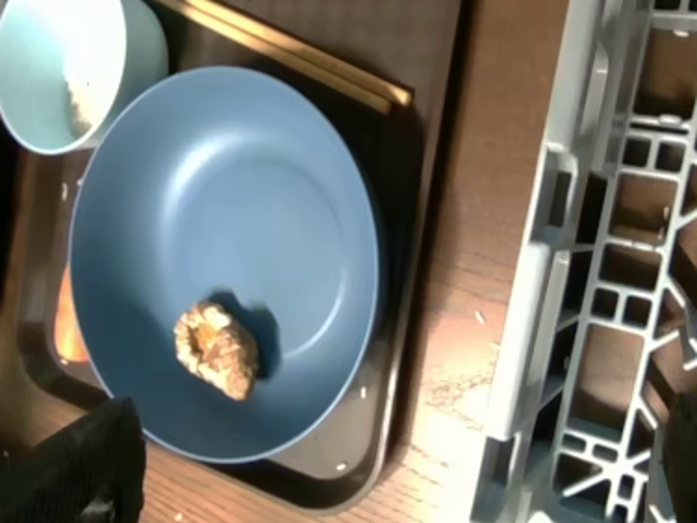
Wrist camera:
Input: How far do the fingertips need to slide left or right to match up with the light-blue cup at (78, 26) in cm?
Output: Looks like 22.4 cm left.
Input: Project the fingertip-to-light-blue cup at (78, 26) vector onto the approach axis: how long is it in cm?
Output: Approximately 34.5 cm.
